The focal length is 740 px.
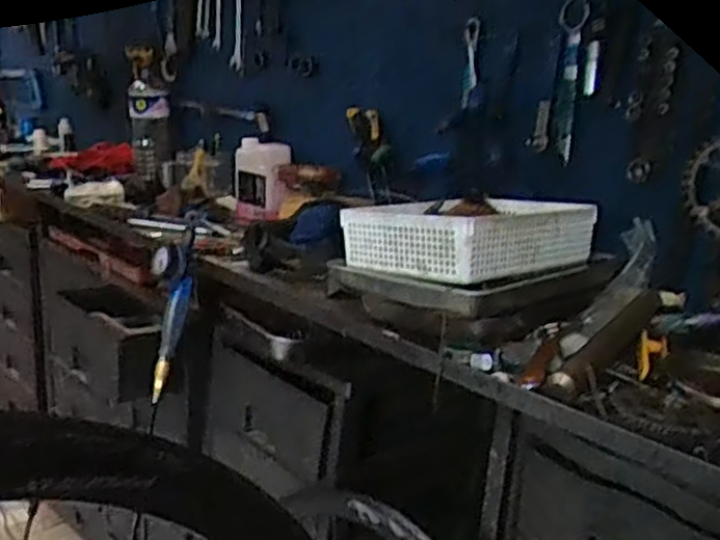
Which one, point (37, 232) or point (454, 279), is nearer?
point (454, 279)

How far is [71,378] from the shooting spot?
5.934ft

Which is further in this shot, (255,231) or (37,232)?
(37,232)

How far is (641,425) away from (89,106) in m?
2.11

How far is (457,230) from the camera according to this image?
921 mm

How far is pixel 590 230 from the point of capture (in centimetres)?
113.4

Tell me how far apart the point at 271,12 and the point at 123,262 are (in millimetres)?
654

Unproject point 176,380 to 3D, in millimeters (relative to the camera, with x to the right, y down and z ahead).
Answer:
(-343, 207, 1378)

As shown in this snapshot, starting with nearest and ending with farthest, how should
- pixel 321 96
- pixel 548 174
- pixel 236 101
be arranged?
pixel 548 174 → pixel 321 96 → pixel 236 101

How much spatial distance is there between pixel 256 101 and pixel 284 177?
0.26m

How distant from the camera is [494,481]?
0.90 meters

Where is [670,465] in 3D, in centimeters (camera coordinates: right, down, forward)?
(30.1, 19.0, 70.1)

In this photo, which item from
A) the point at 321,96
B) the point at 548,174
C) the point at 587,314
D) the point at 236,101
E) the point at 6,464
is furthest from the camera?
the point at 236,101

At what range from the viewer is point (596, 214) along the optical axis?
3.715 feet

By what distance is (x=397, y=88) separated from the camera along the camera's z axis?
1.46 metres

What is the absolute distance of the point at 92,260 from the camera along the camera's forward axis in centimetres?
165.4

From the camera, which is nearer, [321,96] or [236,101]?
[321,96]

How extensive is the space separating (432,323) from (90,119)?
6.062 feet

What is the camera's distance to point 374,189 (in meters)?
1.50

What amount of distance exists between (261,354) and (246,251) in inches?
7.74

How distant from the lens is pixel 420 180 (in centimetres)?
137.3

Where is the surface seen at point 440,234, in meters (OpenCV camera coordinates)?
(0.102, -0.046, 0.940)

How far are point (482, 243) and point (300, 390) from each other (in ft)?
1.34
